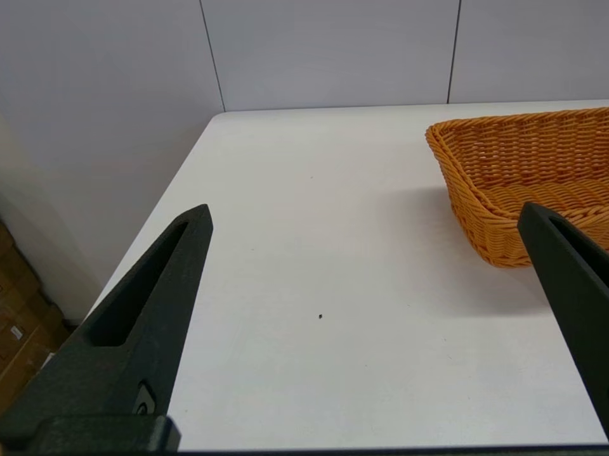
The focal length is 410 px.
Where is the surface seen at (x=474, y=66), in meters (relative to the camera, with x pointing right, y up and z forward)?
(0.278, 0.264, 0.647)

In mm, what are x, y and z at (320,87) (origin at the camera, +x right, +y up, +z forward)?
(29, 238, 694)

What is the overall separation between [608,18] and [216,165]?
63.0cm

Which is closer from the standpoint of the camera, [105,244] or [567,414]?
[567,414]

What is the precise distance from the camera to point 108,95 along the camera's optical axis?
744 millimetres

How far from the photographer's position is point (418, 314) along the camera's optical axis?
1.171 ft

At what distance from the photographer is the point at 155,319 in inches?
3.30

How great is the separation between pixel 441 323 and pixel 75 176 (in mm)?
805

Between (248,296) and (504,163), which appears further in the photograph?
(504,163)

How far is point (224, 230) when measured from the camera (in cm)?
47.5

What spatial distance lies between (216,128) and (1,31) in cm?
36.7

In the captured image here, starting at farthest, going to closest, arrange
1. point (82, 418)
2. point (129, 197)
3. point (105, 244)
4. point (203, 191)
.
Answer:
1. point (105, 244)
2. point (129, 197)
3. point (203, 191)
4. point (82, 418)

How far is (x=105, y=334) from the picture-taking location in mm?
83

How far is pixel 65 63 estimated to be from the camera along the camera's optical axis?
71.5 cm

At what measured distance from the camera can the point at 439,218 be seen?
1.496 ft

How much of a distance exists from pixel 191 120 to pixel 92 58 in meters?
0.176

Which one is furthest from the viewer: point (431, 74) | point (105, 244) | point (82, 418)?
point (105, 244)

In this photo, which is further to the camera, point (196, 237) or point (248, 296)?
point (248, 296)

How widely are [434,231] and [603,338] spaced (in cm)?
37.0

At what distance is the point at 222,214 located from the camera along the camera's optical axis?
49.9 cm

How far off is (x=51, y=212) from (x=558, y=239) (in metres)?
1.052

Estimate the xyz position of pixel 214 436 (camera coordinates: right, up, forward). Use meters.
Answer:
(-0.064, -0.148, 0.294)

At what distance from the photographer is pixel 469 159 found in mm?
461
